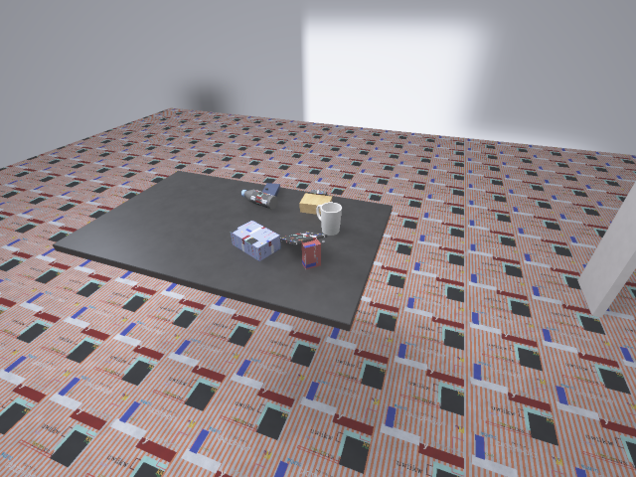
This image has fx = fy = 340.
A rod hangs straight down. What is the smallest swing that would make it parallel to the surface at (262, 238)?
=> 89 deg
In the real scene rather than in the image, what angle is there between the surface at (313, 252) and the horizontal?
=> 90 deg
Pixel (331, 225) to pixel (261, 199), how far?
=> 34.4cm
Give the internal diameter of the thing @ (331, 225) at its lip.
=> 6.9cm
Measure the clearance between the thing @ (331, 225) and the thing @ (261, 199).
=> 20.7cm
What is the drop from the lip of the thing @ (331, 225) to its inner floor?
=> 9.7cm
